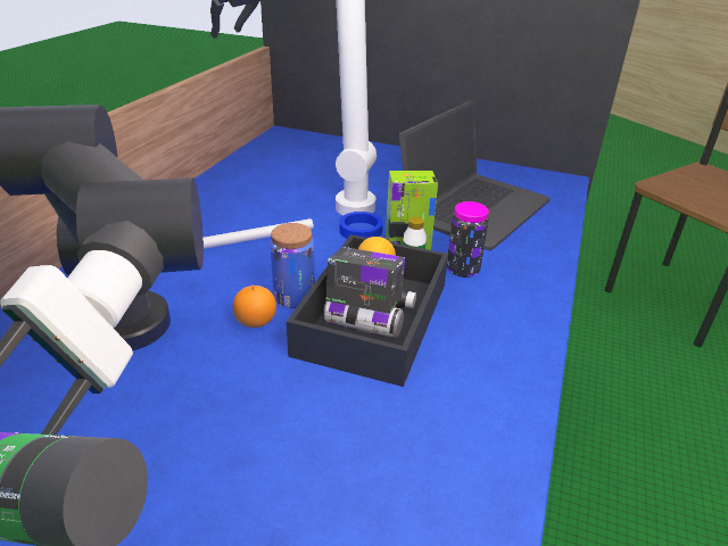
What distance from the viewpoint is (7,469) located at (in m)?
0.407

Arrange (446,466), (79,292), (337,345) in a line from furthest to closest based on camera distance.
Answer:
(337,345)
(446,466)
(79,292)

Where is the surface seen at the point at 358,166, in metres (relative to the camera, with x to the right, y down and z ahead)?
(-0.012, -0.239, 1.316)

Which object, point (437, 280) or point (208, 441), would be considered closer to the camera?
point (208, 441)

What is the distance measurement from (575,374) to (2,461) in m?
1.787

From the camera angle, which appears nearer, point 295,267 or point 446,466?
point 446,466

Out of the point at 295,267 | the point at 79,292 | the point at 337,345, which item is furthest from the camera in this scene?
the point at 295,267

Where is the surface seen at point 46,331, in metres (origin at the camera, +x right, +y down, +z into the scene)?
(-0.290, 0.053, 0.535)

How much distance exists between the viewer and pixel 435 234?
1.332m

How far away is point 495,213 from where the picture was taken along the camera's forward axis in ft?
4.602

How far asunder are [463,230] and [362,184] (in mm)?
329

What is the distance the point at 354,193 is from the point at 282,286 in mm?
396

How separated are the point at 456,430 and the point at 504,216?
26.60 inches

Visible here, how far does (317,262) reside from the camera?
122.3 cm

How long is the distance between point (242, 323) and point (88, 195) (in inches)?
17.07

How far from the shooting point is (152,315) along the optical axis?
100.3cm

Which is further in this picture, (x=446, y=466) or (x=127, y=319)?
(x=127, y=319)

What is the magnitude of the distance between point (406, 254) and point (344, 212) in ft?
0.961

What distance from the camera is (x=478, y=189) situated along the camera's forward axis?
4.956 feet

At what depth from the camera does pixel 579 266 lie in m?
2.468

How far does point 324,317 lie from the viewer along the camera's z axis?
3.360 ft

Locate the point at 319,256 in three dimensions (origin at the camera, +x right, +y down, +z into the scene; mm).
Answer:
(-95, -35, 1242)

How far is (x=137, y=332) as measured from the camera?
3.169 feet
